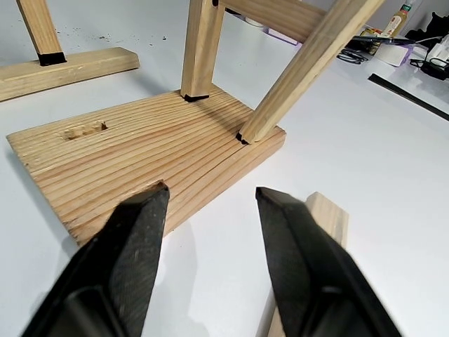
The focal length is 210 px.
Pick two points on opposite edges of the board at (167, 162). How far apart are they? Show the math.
True span ≈ 22.6 cm
Opposite edges: (44, 195), (284, 132)
Span in pixels = sqrt((284 - 44)^2 + (195 - 132)^2) = 248 px
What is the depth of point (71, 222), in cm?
12.6
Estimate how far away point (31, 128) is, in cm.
16.7
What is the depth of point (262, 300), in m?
0.142
